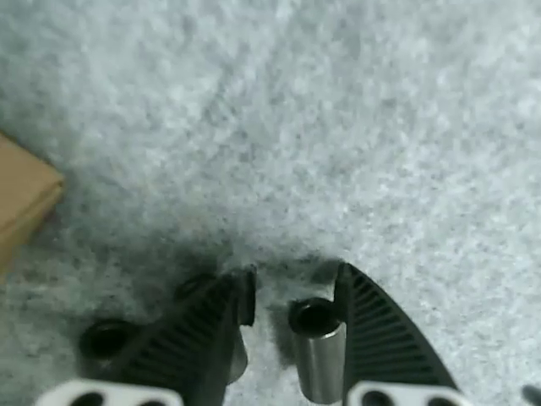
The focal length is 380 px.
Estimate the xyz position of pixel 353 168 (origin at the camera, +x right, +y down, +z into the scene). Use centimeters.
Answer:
(2.2, -1.0, 11.5)

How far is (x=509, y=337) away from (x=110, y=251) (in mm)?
148

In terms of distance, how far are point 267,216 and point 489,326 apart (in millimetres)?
94

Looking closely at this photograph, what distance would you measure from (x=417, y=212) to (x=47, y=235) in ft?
0.393

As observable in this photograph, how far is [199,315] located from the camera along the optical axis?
0.096 m

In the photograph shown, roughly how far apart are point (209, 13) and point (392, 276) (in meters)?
0.099

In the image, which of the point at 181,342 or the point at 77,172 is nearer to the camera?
the point at 181,342

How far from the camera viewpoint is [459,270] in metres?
0.131

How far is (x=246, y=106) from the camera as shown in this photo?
0.351 ft

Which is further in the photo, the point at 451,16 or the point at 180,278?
the point at 180,278

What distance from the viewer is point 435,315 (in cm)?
13.9

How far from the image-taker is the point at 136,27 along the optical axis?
0.322 ft

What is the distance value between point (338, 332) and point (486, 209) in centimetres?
6.1

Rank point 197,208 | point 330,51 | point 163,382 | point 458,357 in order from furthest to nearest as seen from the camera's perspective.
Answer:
point 458,357
point 197,208
point 330,51
point 163,382

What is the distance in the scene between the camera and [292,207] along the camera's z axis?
0.121m

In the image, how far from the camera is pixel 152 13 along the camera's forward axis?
97 mm

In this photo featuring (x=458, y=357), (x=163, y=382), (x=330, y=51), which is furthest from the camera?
(x=458, y=357)

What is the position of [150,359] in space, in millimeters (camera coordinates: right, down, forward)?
(-27, 33, 81)

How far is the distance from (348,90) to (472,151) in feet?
0.136

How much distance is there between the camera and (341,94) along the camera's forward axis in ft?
0.344

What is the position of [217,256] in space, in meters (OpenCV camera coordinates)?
(-0.022, 0.018, 0.129)

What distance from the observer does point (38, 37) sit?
0.099 m
